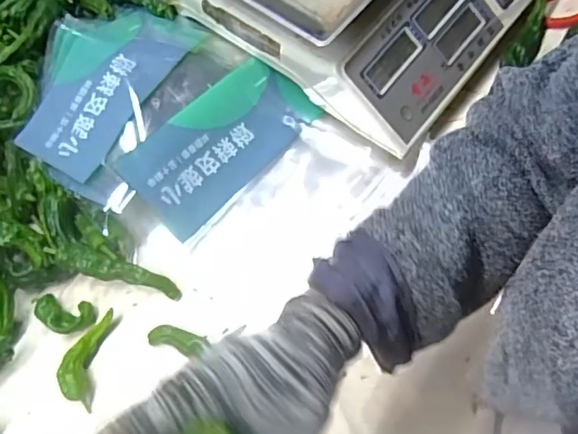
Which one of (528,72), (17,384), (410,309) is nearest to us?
(410,309)

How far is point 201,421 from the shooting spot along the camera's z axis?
24.2 centimetres

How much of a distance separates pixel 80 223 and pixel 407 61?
36.3cm

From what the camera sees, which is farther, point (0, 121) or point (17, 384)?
point (0, 121)

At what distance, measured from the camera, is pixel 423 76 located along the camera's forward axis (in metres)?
0.561

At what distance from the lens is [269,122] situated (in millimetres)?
601

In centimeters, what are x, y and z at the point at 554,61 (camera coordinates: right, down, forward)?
(16.1, -9.5, 33.2)

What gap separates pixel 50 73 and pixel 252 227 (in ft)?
0.862

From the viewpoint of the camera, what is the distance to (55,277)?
1.747 ft

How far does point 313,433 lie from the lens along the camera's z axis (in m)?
0.257

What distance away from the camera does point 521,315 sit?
314mm

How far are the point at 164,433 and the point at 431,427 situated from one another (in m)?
0.315

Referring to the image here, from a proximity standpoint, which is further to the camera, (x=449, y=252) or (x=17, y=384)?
(x=17, y=384)

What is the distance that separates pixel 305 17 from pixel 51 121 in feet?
0.904

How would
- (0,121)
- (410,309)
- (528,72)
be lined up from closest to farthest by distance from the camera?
1. (410,309)
2. (528,72)
3. (0,121)

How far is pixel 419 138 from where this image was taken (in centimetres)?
56.7

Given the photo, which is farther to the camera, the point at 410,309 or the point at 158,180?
the point at 158,180

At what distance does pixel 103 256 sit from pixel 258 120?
0.699ft

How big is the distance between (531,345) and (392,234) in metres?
0.097

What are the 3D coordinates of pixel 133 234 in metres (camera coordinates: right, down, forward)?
(-0.153, 0.017, 0.542)

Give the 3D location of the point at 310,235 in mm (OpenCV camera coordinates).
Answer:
(22, 19, 571)

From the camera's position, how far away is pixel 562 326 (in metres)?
0.214

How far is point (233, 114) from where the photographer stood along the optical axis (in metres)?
0.578
